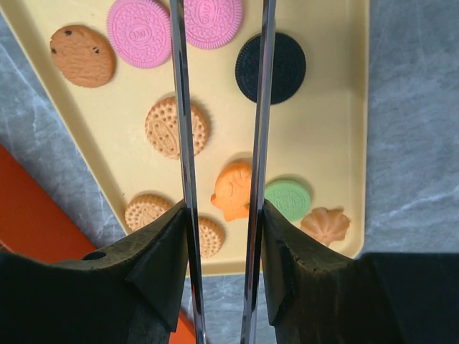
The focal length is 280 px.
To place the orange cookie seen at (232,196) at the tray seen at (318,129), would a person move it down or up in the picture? up
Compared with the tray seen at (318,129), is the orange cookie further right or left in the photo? left
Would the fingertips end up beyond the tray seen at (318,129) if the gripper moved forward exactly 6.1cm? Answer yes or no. no
